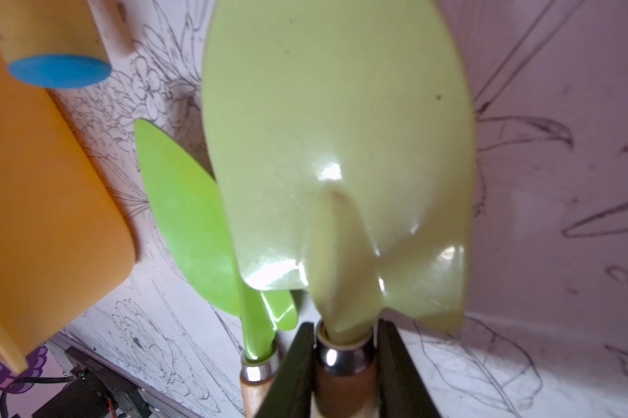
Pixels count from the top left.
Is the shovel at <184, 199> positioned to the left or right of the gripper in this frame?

Left

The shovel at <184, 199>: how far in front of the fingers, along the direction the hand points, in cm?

Approximately 2.9 centimeters

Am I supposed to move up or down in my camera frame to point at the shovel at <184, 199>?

Up

